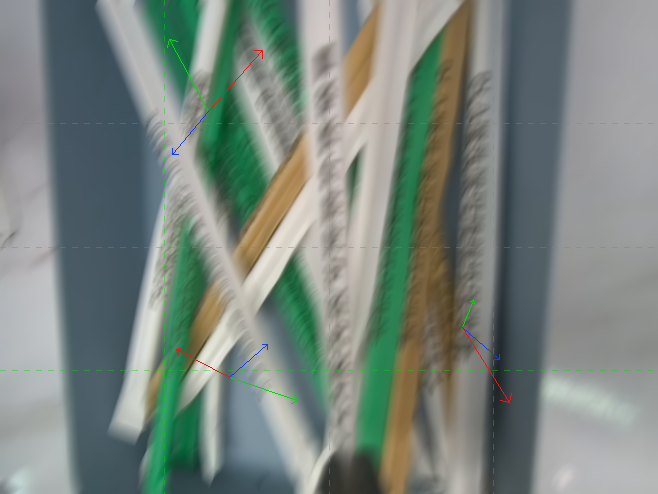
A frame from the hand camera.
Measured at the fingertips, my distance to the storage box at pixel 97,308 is 137 mm.
